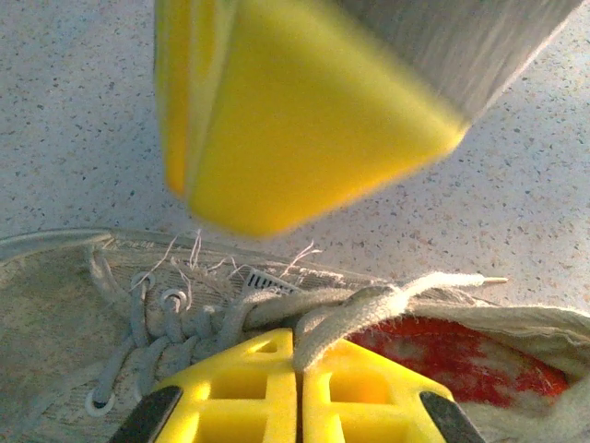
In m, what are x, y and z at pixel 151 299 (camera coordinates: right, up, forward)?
(-0.051, -0.028, 0.126)

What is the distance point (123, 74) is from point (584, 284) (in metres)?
0.306

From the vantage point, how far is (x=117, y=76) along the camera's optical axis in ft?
0.816

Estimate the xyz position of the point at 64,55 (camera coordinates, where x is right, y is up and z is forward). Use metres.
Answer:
(-0.167, 0.120, 0.258)

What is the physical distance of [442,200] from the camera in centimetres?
20.3

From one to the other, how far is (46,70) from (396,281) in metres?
0.274

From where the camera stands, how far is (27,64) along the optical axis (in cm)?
25.4

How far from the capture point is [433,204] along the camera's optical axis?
201 mm

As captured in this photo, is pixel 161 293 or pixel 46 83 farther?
pixel 46 83

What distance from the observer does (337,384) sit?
0.235 feet

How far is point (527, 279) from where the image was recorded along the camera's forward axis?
18.1cm

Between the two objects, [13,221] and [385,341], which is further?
[13,221]

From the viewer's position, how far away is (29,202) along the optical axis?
201 mm

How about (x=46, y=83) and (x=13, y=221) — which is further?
(x=46, y=83)

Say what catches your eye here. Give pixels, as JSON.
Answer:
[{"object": "lace", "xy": [387, 295]}]

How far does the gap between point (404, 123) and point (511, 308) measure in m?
0.087

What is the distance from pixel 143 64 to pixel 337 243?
0.191 m

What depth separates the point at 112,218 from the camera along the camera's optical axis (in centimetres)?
19.7
